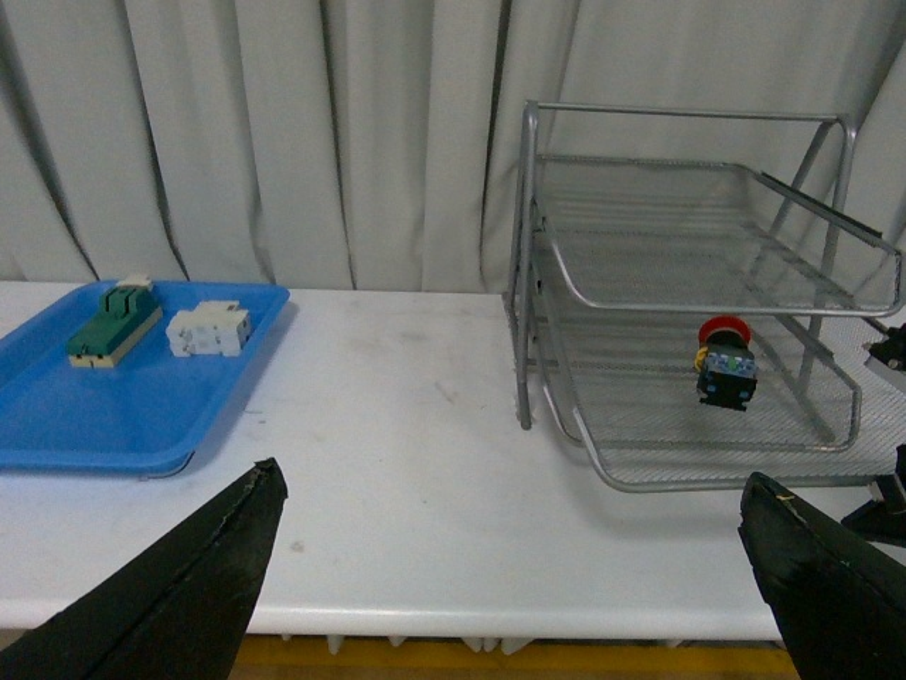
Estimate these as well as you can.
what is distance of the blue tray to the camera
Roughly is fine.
approximately 540 mm
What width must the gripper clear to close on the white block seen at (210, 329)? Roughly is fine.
approximately 85 mm
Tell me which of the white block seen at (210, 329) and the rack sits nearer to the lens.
the white block
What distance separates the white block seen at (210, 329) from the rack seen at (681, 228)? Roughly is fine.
approximately 550 mm
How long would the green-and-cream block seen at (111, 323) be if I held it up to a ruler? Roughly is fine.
approximately 123 mm
